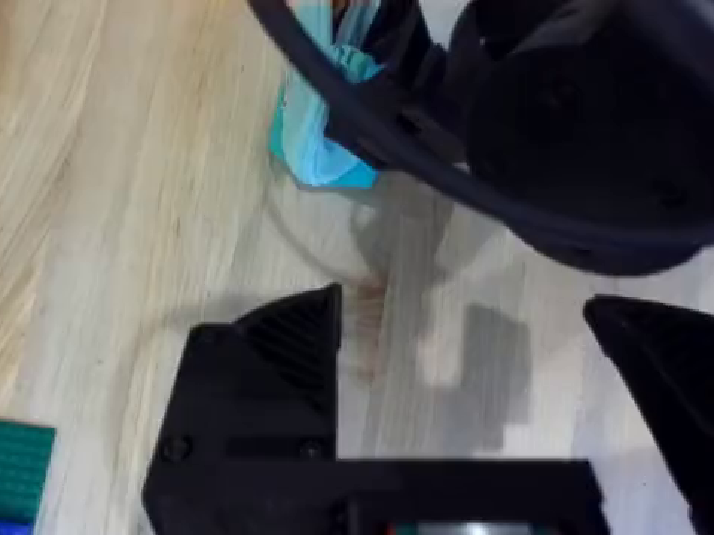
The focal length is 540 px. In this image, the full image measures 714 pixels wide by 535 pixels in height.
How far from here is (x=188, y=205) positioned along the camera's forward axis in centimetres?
36.6

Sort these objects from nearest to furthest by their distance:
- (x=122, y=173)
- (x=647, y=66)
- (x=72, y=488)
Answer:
(x=647, y=66), (x=72, y=488), (x=122, y=173)

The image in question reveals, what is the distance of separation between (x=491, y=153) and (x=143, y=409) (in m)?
0.29

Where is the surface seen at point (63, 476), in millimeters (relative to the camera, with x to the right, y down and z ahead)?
(-183, 130, 333)

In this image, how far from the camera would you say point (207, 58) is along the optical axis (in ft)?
1.27

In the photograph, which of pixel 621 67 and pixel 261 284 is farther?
pixel 261 284

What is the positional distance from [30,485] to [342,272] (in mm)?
234

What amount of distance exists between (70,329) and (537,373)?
1.004ft

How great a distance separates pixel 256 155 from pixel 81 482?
0.24 metres

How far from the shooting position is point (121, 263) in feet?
1.17

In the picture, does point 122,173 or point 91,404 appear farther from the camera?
point 122,173

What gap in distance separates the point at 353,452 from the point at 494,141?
0.26 metres

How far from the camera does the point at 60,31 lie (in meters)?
0.38

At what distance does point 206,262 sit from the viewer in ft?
1.18

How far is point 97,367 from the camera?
345 mm

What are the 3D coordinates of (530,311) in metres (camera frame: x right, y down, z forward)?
(0.115, 0.029, 0.364)

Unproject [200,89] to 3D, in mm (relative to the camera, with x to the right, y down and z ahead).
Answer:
(-111, -125, 381)

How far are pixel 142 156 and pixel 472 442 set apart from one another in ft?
0.96

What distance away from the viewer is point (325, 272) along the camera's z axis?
362mm

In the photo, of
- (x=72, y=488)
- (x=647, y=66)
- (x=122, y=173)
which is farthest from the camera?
(x=122, y=173)

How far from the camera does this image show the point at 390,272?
0.36 m

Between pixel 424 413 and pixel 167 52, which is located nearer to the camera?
pixel 424 413

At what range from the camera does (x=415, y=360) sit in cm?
35.5
